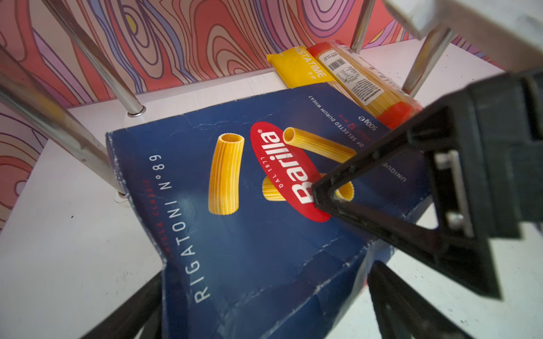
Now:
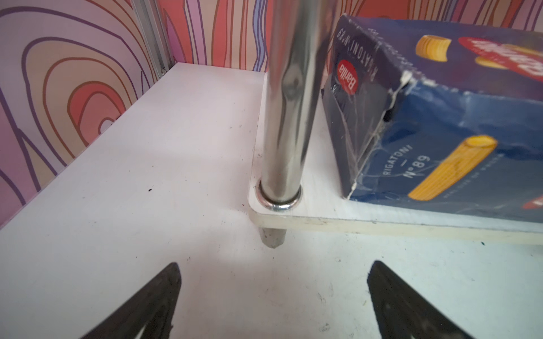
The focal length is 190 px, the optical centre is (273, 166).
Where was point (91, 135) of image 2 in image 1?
[10, 200]
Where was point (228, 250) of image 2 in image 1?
[130, 227]
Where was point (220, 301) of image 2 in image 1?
[129, 251]
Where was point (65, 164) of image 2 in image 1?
[0, 228]
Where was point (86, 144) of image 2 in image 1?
[9, 208]
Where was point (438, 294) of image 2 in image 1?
hidden
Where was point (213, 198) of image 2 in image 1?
[117, 204]
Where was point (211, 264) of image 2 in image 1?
[121, 238]
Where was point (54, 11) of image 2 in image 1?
out of view
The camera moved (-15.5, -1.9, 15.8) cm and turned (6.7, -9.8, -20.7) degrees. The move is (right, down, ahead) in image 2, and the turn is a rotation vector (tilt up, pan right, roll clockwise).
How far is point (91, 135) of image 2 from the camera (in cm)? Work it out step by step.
Same point in image 1: (10, 200)
Lens distortion: small
Corrected for the turn = (10, 200) rotated by (-6.7, 9.8, 20.7) degrees = (87, 141)
Disparity in y = 141 - 135 = 6 px, too small to triangulate
Estimated depth ≈ 29.9 cm
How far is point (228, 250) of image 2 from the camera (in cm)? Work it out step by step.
Same point in image 1: (130, 227)
Lens distortion: small
Corrected for the turn = (130, 227) rotated by (-6.7, 9.8, 20.7) degrees = (158, 198)
Disparity in x = 158 - 228 = -70 px
Pixels from centre = 158 - 273 = -115 px
Depth = (focal length * move right - pixels from centre * move ahead) / disparity = (190 * (-15.5) - (-115) * 15.8) / (-70) = (-2945 - (-1817)) / (-70) = -1128 / (-70) = 16.1 cm
